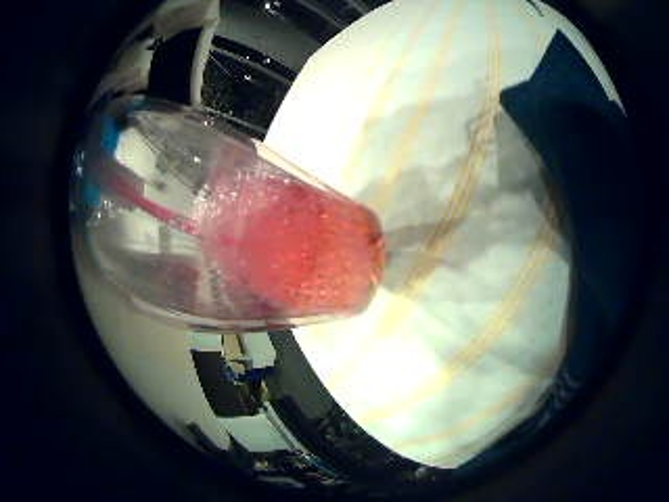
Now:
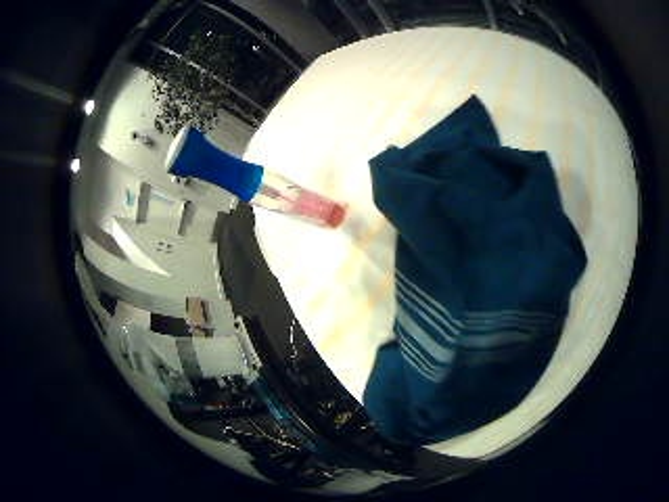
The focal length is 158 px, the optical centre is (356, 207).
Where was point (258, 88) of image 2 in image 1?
[258, 113]
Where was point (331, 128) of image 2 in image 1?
[343, 109]
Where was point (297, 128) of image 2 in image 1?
[297, 129]
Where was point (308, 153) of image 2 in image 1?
[315, 154]
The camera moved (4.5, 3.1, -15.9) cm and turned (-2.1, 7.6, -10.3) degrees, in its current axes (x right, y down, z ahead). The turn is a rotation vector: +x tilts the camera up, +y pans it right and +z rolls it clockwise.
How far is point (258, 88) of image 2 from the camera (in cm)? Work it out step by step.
In image 1: (258, 113)
Lens distortion: too large to triangulate
Depth by eye ≈ 221.9 cm
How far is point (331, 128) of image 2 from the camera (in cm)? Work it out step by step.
In image 1: (343, 109)
Lens distortion: too large to triangulate
Depth by eye ≈ 38.9 cm
